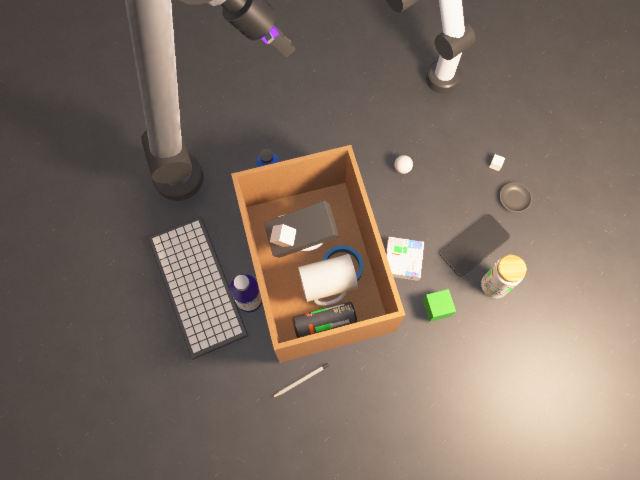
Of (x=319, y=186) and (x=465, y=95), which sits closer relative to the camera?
(x=319, y=186)

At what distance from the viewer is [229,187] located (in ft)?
4.80

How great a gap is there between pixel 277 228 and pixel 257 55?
0.55m

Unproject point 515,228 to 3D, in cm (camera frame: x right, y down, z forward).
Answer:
(45.2, -2.7, 142.8)

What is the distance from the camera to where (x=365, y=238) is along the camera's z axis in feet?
4.50

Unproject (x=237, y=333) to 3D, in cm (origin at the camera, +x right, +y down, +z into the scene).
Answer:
(-17.8, 20.2, 133.2)

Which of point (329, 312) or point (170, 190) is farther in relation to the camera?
point (170, 190)

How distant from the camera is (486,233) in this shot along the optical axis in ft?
4.64

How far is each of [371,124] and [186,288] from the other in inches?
23.44

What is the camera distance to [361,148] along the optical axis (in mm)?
1497

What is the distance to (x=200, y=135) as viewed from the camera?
1510 mm

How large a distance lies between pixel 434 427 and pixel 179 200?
0.76m

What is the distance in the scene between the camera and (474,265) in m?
1.39

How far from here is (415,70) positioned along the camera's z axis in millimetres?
1569

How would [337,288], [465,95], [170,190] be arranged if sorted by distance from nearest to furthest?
1. [337,288]
2. [170,190]
3. [465,95]

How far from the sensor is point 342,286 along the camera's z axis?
129.5 cm

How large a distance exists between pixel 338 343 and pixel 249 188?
15.24 inches

